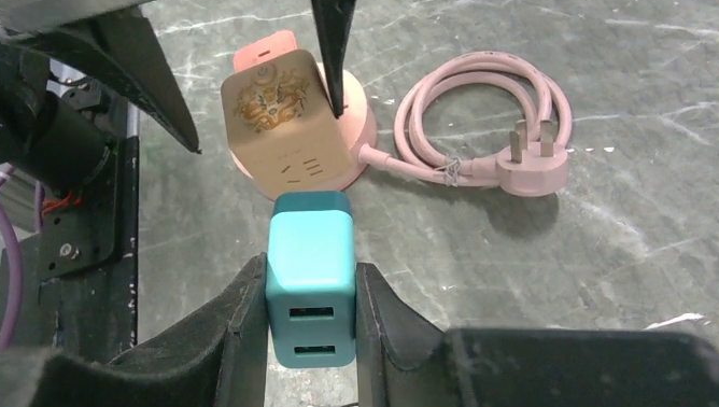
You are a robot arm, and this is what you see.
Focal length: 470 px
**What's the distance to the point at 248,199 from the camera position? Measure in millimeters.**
335mm

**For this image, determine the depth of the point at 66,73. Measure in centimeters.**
45cm

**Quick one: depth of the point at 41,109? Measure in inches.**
13in

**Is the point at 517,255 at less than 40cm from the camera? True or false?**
true

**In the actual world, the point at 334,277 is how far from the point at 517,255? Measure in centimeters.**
17cm

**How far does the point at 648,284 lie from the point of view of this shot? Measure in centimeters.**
24cm

